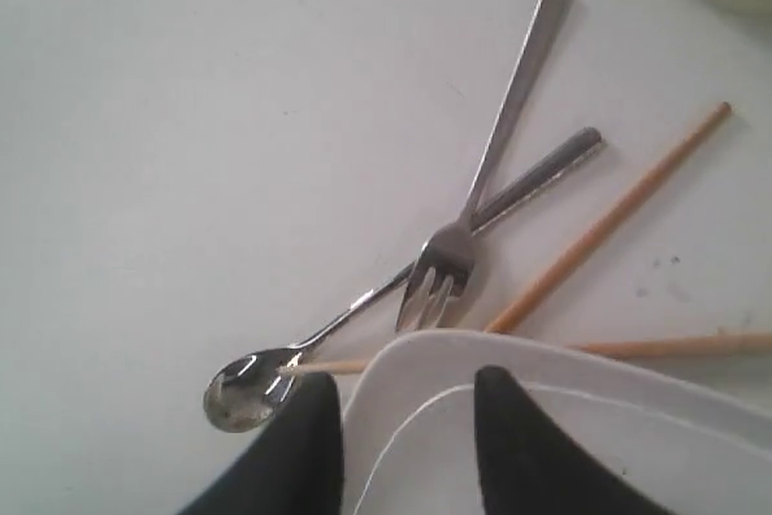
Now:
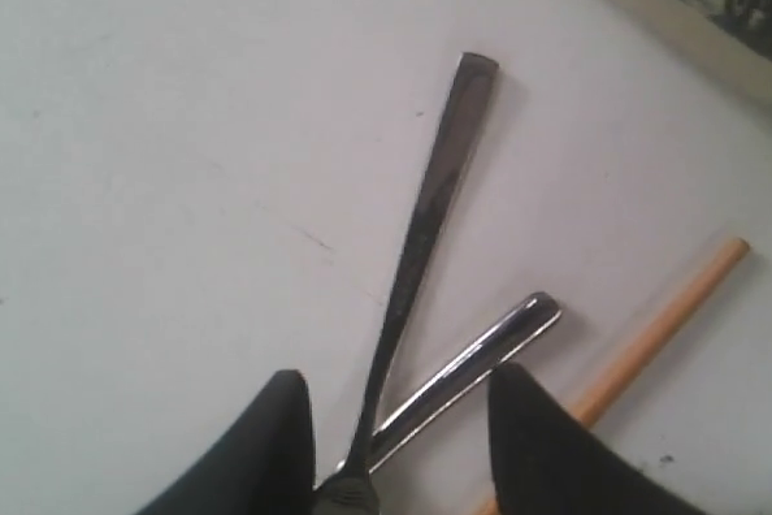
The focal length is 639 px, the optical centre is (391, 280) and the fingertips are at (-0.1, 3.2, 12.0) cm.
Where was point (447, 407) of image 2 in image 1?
[527, 200]
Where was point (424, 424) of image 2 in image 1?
[510, 209]
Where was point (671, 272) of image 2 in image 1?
[678, 124]
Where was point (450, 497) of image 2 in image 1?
[519, 270]
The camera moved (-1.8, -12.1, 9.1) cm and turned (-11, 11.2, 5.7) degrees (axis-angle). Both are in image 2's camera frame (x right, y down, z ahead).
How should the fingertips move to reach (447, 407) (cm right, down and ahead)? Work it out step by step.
Match in image 1: (527, 200)
Lens distortion: small
Corrected for the turn = (527, 200) rotated by (11, -11.2, -5.7) degrees = (388, 66)
Shift in y = 66 − 407 = -341 px
Pixels from centre = 66 − 280 = -214 px
Depth = (focal length × move down − pixels from centre × move ahead) ÷ shift = (639 × (-12.1) − (-214) × 9.1) ÷ (-341) = (-7731.9 − (-1947.4)) ÷ (-341) = -5784.5 ÷ (-341) = 17.0 cm
Right of the camera = (x − centre x) × depth ÷ focal length = (447 − 391) × 17.0 ÷ 639 = 1.5 cm
Down from the camera = (y − centre y) × depth ÷ focal length = (407 − 280) × 17.0 ÷ 639 = 3.4 cm
From the fingertips = (right, down, depth) − fingertips = (1.5, 3.4, 17.0) − (-0.1, 3.2, 12.0) = (1.6, 0.2, 5.0) cm
Between the fingers? no
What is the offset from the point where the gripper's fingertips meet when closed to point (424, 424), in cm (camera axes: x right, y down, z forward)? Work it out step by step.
Match in image 1: (510, 209)
Lens distortion: small
Corrected for the turn = (510, 209) rotated by (11, -11.2, -5.7) degrees = (372, 77)
Shift in y = 77 − 424 = -347 px
Pixels from centre = 77 − 280 = -203 px
Depth = (focal length × move down − pixels from centre × move ahead) ÷ shift = (639 × (-12.1) − (-203) × 9.1) ÷ (-347) = (-7731.9 − (-1847.3)) ÷ (-347) = -5884.6 ÷ (-347) = 17.0 cm
Right of the camera = (x − centre x) × depth ÷ focal length = (424 − 391) × 17.0 ÷ 639 = 0.9 cm
Down from the camera = (y − centre y) × depth ÷ focal length = (424 − 280) × 17.0 ÷ 639 = 3.8 cm
From the fingertips = (right, down, depth) − fingertips = (0.9, 3.8, 17.0) − (-0.1, 3.2, 12.0) = (1.0, 0.6, 5.0) cm
Between the fingers? no
